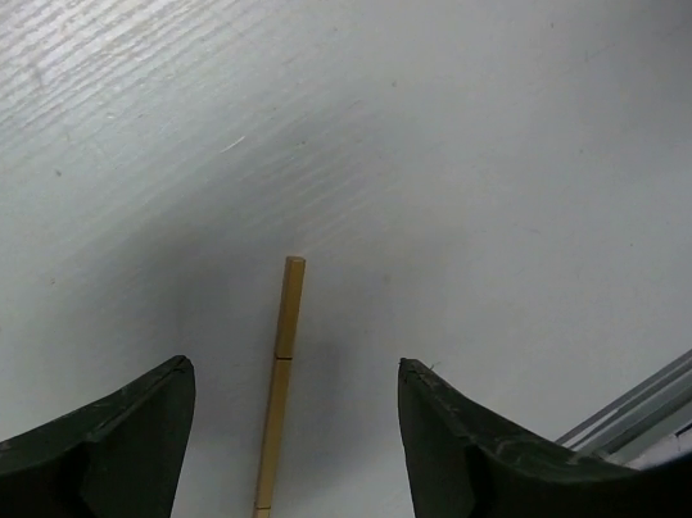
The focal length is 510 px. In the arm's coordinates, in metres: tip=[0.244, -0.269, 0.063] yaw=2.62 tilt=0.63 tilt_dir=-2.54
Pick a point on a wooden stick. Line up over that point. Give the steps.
Wooden stick: pixel (294, 266)
Where the gripper would land: (260, 316)
Offset right in the picture ≈ 0.013 m
Offset up in the picture ≈ 0.019 m
Picture right, in the arm's axes = (cos(yaw), sin(yaw)) = (cos(2.62), sin(2.62)) = (-0.867, 0.498)
Picture up, in the arm's axes = (-sin(yaw), cos(yaw)) = (-0.498, -0.867)
Move = offset right × picture right + offset up × picture up = 0.013 × (-0.867, 0.498) + 0.019 × (-0.498, -0.867) = (-0.021, -0.010) m
Target = tip + move = (0.244, -0.269) + (-0.021, -0.010) = (0.223, -0.279) m
Length of the move = √((-0.021)² + (-0.010)²) = 0.023 m
Lined up already (within 0.02 m)? 0.023 ≥ 0.02, so no
